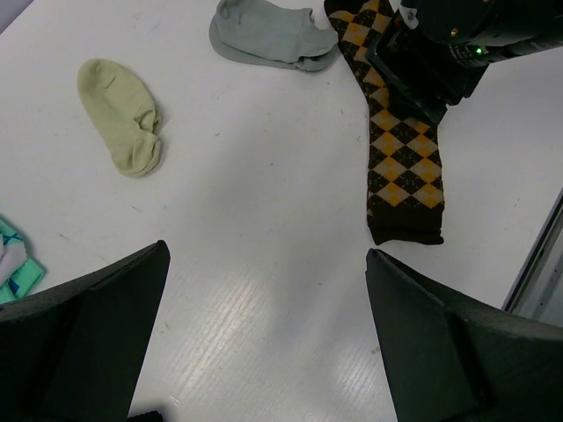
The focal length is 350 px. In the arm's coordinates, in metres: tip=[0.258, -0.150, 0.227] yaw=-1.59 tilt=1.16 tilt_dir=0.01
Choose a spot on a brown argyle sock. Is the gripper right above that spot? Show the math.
Brown argyle sock: at (405, 191)
Going straight down, the gripper lands at: (289, 287)
Error right in the image: about 0.125 m
Error up in the image: about 0.100 m
Image right, in the arm's axes = (cos(yaw), sin(yaw)) = (cos(-1.59), sin(-1.59)) = (-0.019, -1.000)
Image up, in the arm's axes = (-sin(yaw), cos(yaw)) = (1.000, -0.019)
Move = error right * image right + error up * image up = 0.125 * (-0.019, -1.000) + 0.100 * (1.000, -0.019) = (0.098, -0.127) m
Target = tip + move = (0.258, -0.150) + (0.098, -0.127) = (0.356, -0.277) m
Length of the move = sqrt(0.098^2 + (-0.127)^2) = 0.160 m
Lined up (within 0.02 m)? 0.160 >= 0.02, so no
